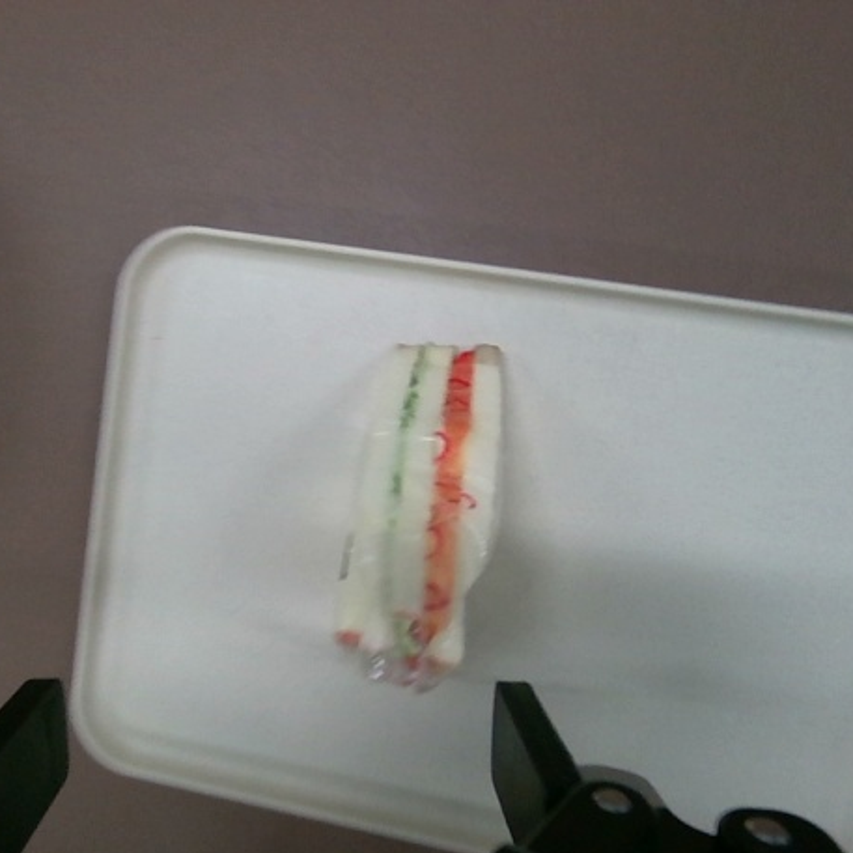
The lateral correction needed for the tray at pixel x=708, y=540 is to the right.
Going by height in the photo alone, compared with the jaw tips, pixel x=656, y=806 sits lower.
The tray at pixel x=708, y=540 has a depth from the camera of 31.7 centimetres.
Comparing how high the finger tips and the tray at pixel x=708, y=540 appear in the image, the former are lower.
